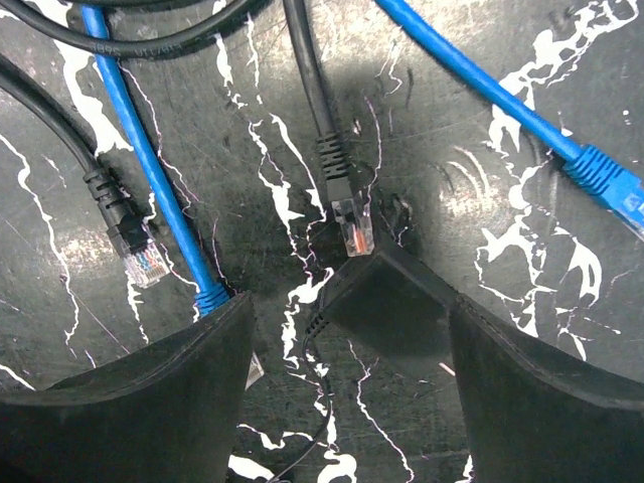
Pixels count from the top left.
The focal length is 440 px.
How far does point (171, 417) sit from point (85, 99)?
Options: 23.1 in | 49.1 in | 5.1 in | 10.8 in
5.1 in
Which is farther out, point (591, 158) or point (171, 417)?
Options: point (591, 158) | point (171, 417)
point (591, 158)
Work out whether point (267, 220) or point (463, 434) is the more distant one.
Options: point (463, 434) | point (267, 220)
point (463, 434)
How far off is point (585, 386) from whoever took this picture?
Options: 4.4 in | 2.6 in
2.6 in
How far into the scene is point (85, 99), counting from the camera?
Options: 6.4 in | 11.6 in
6.4 in
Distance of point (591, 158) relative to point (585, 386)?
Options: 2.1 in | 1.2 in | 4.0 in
4.0 in
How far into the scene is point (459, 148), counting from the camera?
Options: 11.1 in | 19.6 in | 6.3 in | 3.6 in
6.3 in
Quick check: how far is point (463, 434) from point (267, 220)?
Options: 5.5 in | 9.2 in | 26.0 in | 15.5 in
5.5 in
